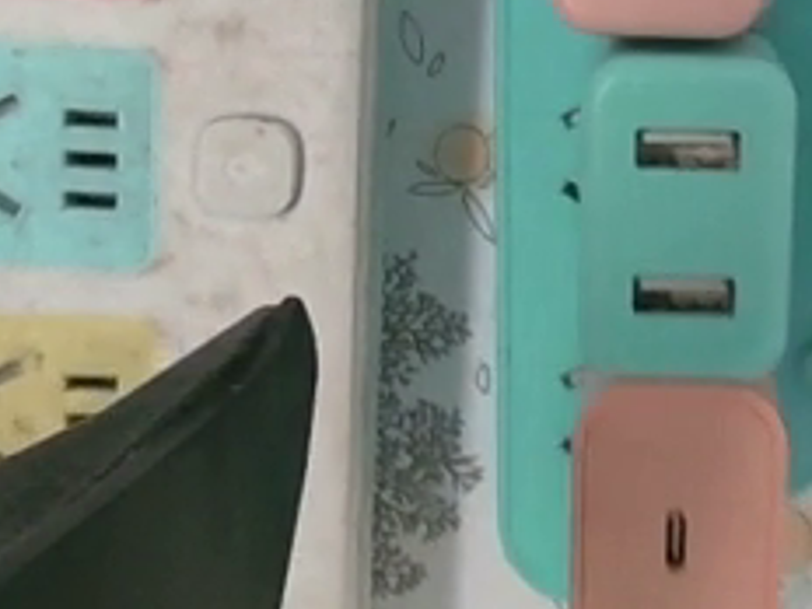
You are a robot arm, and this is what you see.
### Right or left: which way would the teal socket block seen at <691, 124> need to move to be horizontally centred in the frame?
Left

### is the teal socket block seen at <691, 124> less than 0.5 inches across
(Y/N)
N

